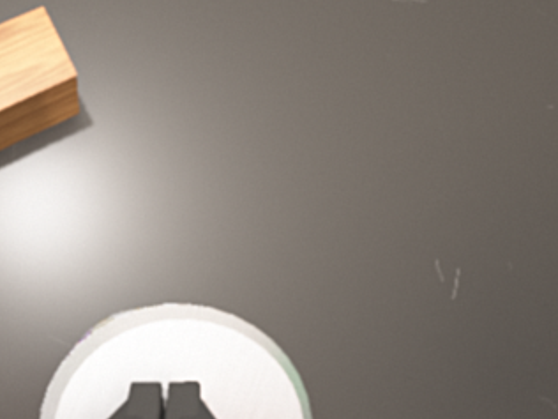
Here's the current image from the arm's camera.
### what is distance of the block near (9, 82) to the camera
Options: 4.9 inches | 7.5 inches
7.5 inches

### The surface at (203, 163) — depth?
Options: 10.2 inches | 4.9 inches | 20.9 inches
10.2 inches

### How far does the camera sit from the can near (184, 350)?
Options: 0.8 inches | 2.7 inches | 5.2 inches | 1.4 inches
5.2 inches

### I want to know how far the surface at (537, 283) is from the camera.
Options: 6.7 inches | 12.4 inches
12.4 inches

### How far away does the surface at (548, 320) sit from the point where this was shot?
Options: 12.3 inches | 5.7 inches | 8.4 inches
12.3 inches

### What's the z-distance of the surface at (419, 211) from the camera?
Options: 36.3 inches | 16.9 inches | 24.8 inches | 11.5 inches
11.5 inches

